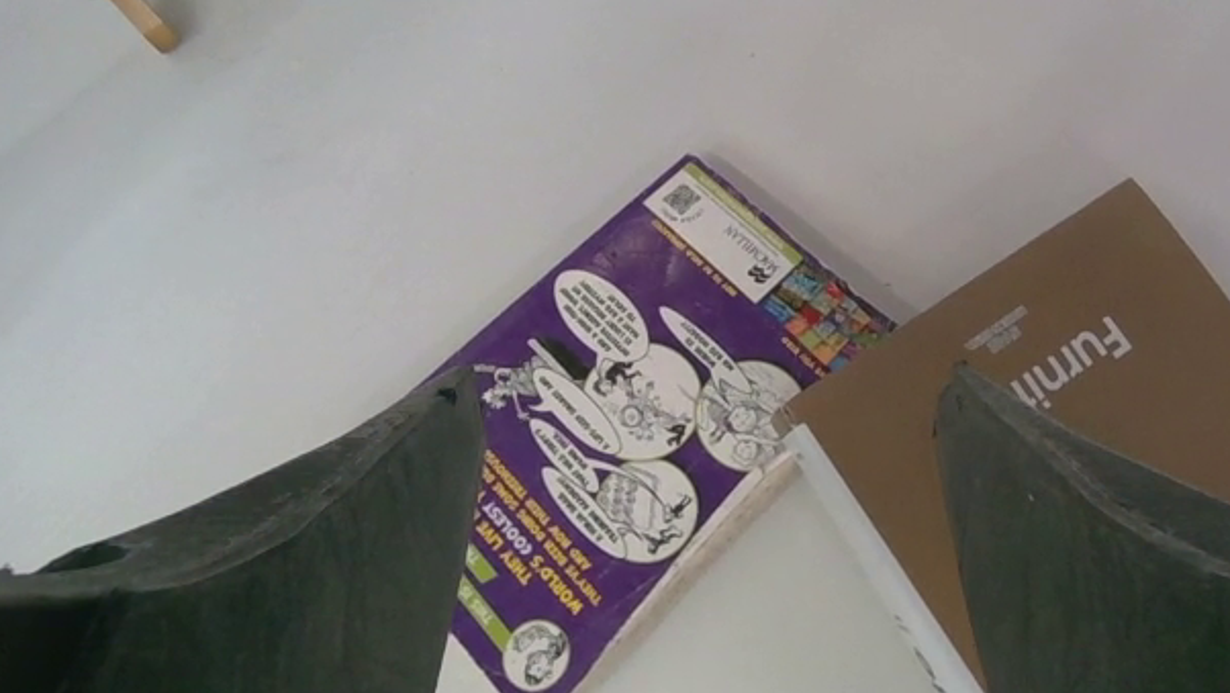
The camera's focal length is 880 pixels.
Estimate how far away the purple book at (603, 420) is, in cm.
35.3
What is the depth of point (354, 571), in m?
0.093
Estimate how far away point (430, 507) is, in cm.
11.7
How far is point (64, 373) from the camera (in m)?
0.376
